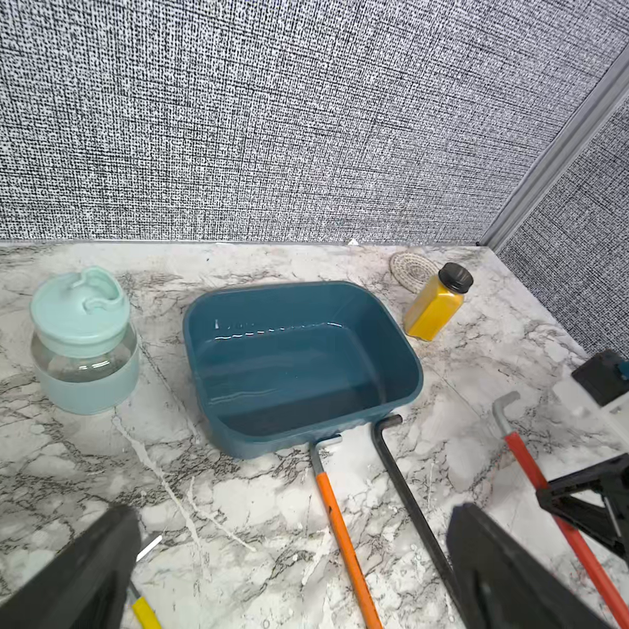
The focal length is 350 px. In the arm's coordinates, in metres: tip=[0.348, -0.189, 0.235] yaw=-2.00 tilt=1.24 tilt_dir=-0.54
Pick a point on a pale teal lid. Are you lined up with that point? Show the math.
Pale teal lid: pixel (78, 302)
Going straight down, the gripper lands at: (196, 617)
Offset right in the image ≈ -0.123 m
Offset up in the image ≈ 0.159 m
Image right, in the arm's axes = (cos(yaw), sin(yaw)) = (cos(-2.00), sin(-2.00)) = (-0.416, -0.909)
Image up, in the arm's axes = (-sin(yaw), cos(yaw)) = (0.909, -0.416)
Move = offset right × image right + offset up × image up = -0.123 × (-0.416, -0.909) + 0.159 × (0.909, -0.416) = (0.196, 0.046) m
New position = tip + move = (0.348, -0.189) + (0.196, 0.046) = (0.544, -0.143) m
Length of the move = √(0.196² + 0.046²) = 0.201 m
Lined up (within 0.02 m)? 0.201 ≥ 0.02, so no
